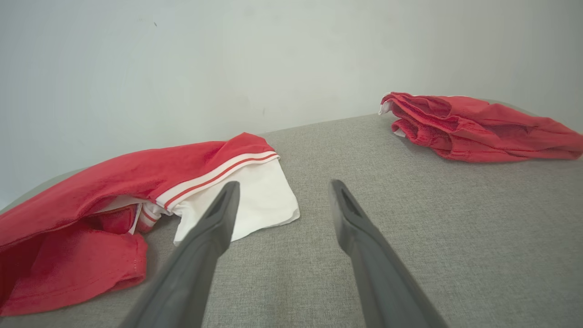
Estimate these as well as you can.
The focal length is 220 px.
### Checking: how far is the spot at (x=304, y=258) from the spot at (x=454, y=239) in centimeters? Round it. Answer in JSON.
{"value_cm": 12}

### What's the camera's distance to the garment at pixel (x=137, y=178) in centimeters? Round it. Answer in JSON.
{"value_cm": 22}

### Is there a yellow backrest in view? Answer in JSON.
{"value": false}

